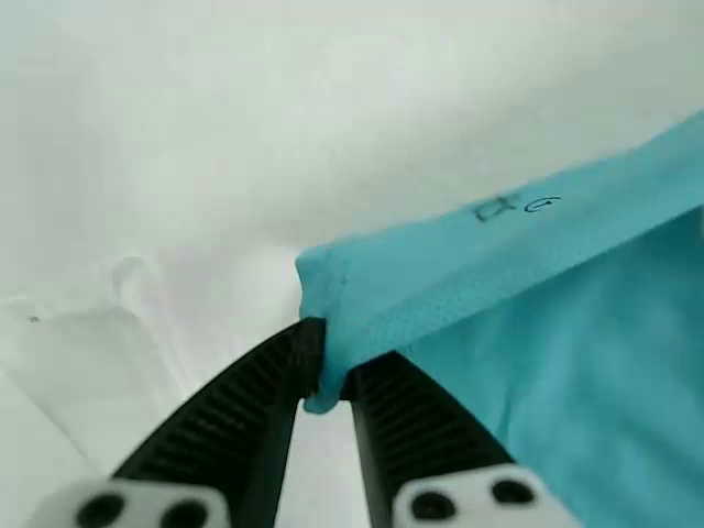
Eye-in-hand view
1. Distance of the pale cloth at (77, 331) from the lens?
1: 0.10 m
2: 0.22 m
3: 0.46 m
2
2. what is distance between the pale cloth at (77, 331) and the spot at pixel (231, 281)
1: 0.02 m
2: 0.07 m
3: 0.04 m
2
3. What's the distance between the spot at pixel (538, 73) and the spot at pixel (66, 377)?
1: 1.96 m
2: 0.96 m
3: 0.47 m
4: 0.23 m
4
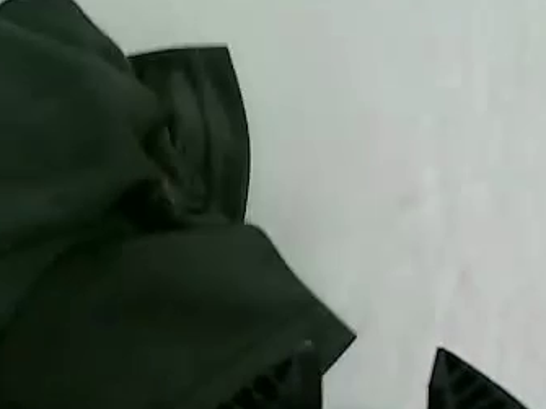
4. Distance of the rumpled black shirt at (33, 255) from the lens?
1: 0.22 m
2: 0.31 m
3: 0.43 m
1
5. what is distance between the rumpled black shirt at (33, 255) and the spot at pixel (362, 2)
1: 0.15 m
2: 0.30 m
1
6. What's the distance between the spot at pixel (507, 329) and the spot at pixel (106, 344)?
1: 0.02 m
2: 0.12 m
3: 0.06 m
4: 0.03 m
2
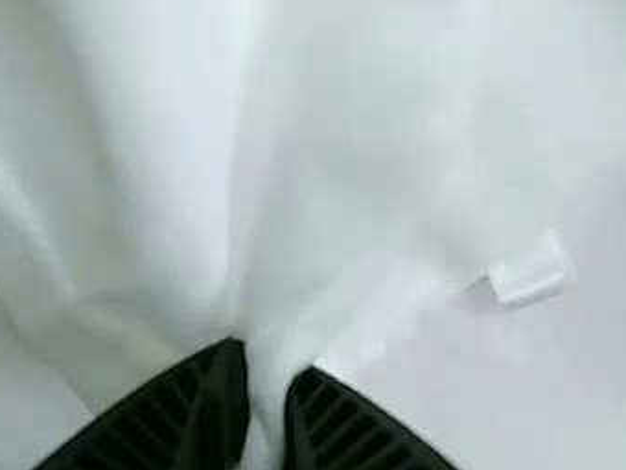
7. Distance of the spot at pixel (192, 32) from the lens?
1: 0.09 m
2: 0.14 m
2
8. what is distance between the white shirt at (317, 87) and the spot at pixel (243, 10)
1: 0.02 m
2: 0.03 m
1
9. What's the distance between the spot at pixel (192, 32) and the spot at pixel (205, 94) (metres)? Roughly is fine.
0.01 m.
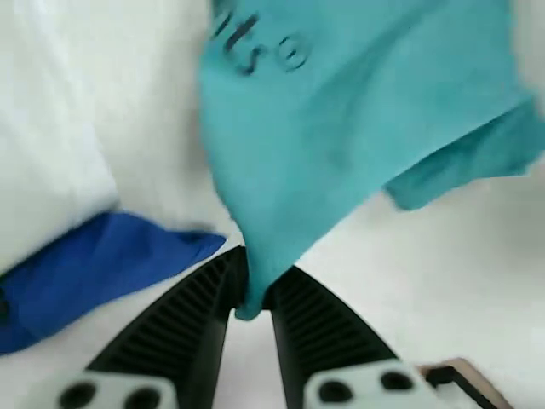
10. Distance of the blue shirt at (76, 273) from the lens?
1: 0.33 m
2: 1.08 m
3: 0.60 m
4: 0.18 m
4
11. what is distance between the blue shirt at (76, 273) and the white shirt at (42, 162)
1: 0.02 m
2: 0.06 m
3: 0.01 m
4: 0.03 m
2
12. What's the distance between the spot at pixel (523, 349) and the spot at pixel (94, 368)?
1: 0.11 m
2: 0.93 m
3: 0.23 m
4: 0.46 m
3
